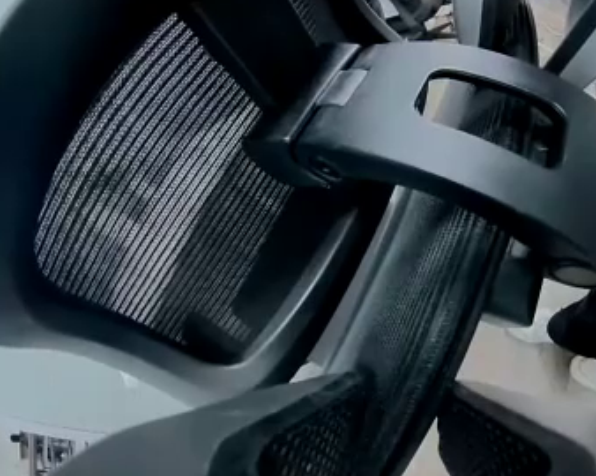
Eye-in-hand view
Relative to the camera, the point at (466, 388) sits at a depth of 6.9 cm.
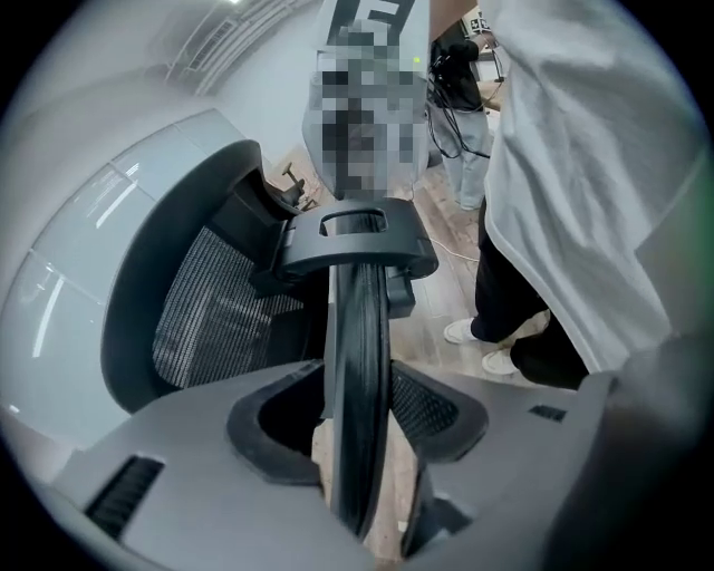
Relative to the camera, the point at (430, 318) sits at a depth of 87.0 cm.
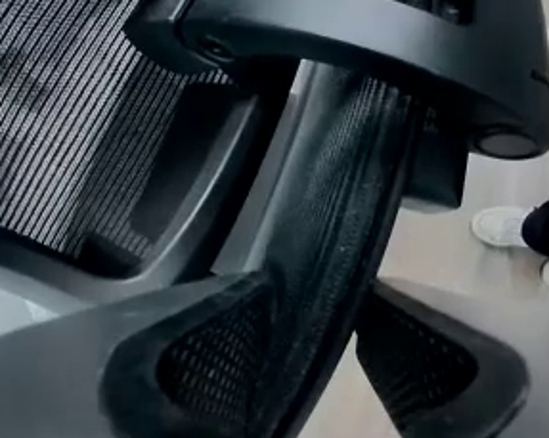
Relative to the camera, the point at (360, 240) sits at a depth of 8.6 cm.
